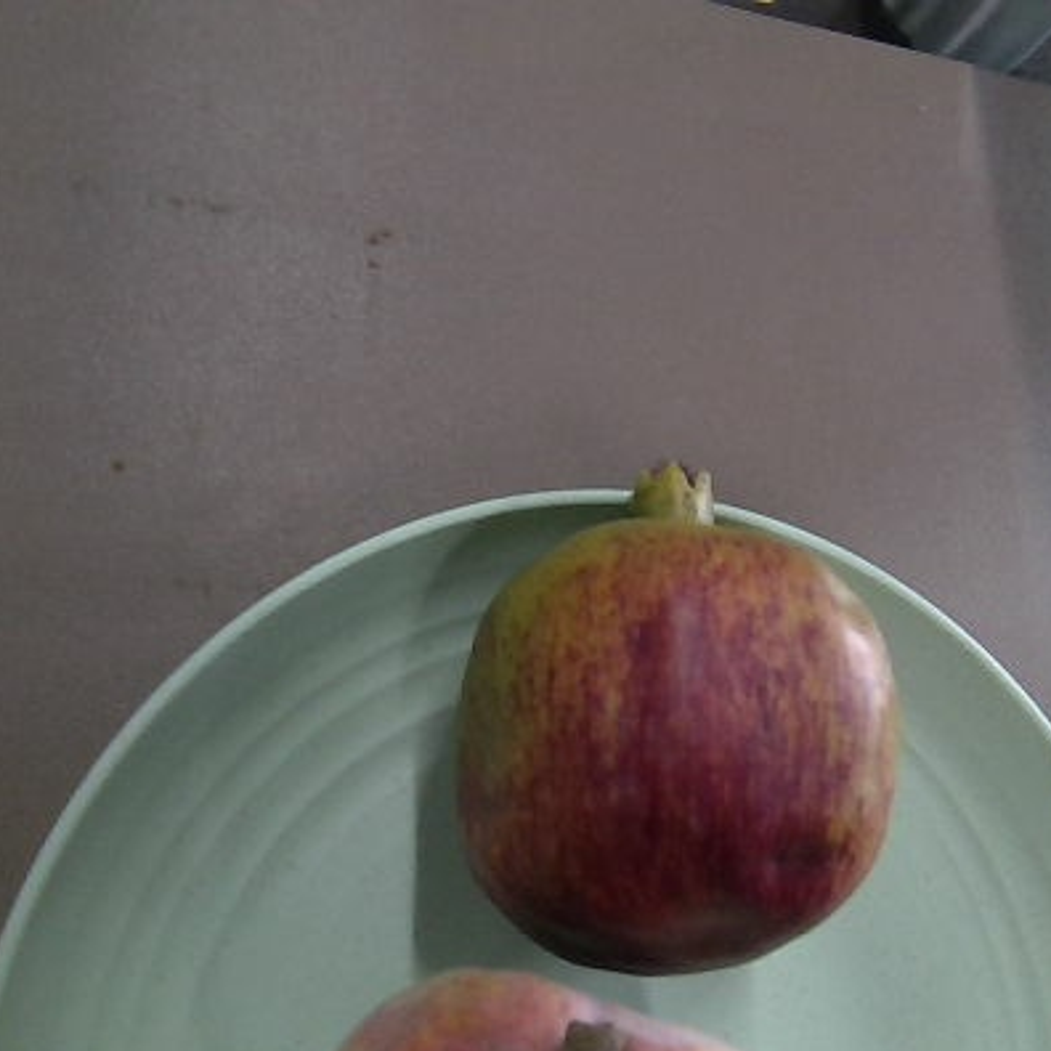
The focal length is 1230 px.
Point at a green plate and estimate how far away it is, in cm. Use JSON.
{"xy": [248, 874], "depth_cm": 21.4}
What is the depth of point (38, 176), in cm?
24.1
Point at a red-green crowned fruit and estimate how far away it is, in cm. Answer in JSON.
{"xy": [678, 717], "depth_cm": 17.9}
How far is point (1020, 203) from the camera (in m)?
0.332
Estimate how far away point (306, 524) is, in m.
0.243
